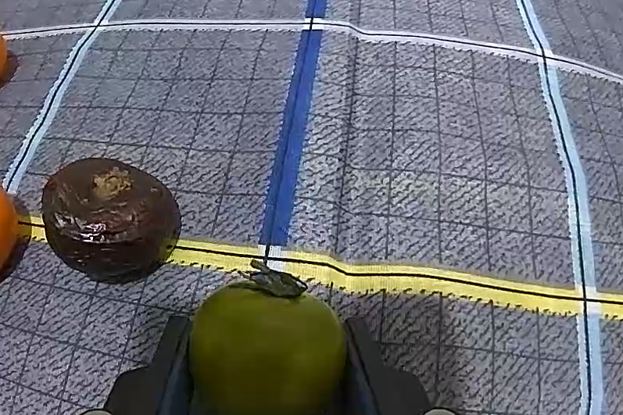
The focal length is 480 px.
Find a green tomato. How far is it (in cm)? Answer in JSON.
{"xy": [267, 355], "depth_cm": 9.7}
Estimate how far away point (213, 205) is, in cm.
15.4
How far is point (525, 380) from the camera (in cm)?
11.5
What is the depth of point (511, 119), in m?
0.161
